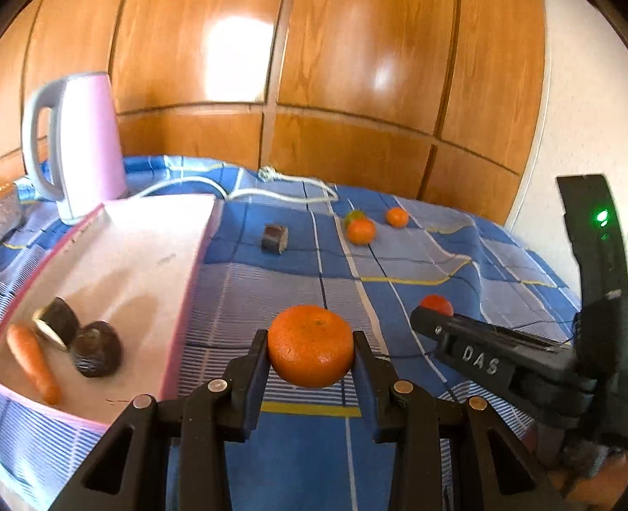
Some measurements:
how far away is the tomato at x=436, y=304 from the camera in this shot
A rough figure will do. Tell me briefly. That's 7 inches.
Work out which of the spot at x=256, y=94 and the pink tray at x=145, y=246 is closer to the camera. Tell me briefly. Should be the pink tray at x=145, y=246.
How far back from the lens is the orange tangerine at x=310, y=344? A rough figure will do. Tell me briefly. 4 inches from the camera.
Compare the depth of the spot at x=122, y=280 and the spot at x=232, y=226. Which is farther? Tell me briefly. The spot at x=232, y=226 is further away.
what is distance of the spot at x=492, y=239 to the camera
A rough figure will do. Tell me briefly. Roughly 19 inches from the viewpoint.
